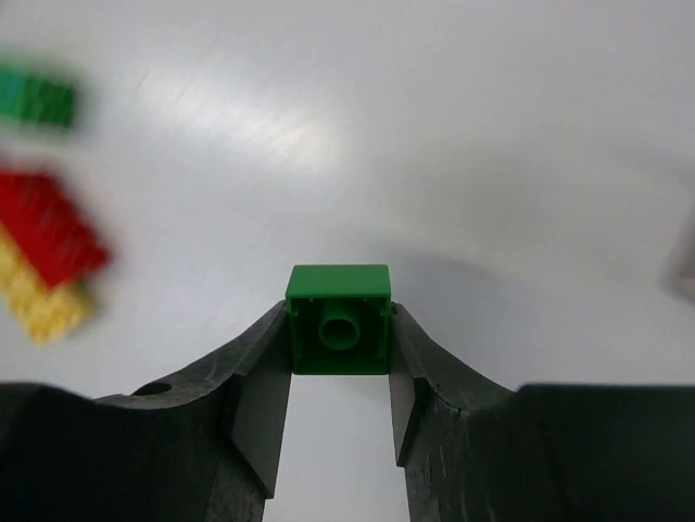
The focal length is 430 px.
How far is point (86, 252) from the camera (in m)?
0.204
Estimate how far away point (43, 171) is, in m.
0.199
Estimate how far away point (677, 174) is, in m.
0.205
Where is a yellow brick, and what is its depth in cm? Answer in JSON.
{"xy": [49, 312], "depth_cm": 21.3}
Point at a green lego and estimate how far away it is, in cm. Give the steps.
Location: (339, 303)
Edges: (338, 265), (338, 374)
Size in pixels = 374 − 265 = 109 px
True size ≈ 3.5 cm
Distance = focal length × true size / size in pixels = 430 × 3.5 / 109 = 13.8 cm
